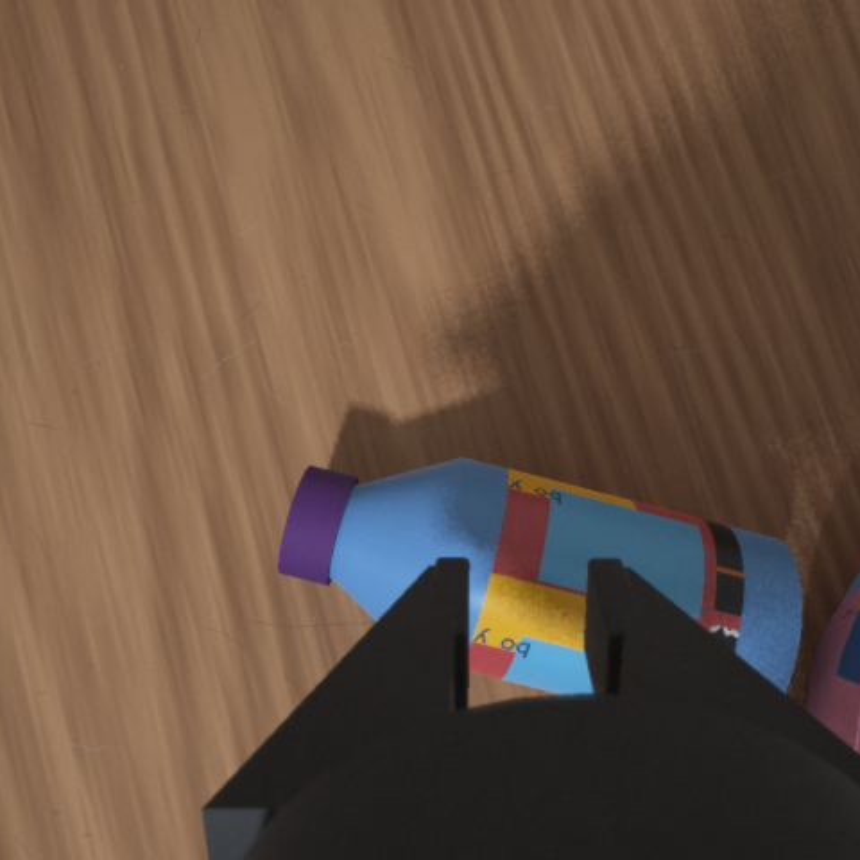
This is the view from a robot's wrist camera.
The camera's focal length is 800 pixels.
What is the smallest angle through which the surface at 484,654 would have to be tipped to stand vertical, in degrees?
42°
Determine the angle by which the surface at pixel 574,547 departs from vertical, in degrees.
67°
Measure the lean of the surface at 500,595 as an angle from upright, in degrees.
79°
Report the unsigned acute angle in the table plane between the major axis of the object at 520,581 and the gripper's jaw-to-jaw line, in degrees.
14°
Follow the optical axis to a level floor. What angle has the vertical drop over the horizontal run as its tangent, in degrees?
83°
